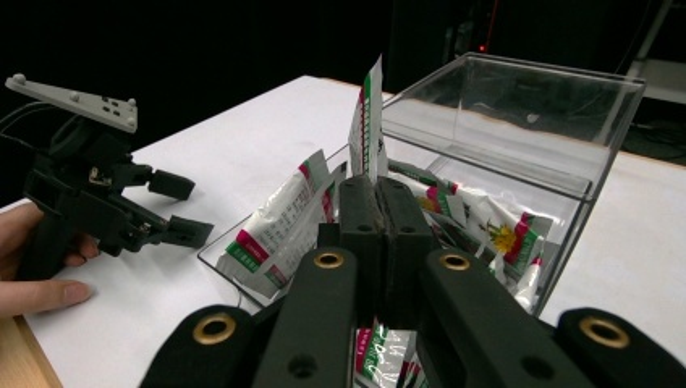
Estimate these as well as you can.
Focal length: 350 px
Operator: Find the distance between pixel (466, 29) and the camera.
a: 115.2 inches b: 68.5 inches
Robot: b
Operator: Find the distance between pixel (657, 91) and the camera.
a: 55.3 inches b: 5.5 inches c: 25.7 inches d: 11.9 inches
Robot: a
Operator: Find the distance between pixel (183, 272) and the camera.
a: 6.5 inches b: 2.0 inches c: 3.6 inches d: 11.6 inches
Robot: d
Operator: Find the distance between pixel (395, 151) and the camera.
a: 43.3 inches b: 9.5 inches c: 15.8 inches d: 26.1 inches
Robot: b
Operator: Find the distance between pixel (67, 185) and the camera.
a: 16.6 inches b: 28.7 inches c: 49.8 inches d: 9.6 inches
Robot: d
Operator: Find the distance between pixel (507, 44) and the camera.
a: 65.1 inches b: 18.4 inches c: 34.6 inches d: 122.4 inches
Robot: a
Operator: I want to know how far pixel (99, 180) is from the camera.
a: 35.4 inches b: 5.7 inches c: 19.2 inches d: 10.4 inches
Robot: d
